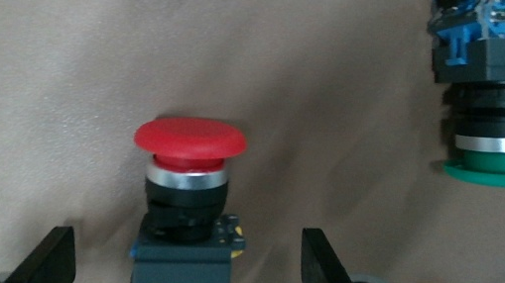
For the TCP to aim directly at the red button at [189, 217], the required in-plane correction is three millimetres right and twenty-four millimetres up.
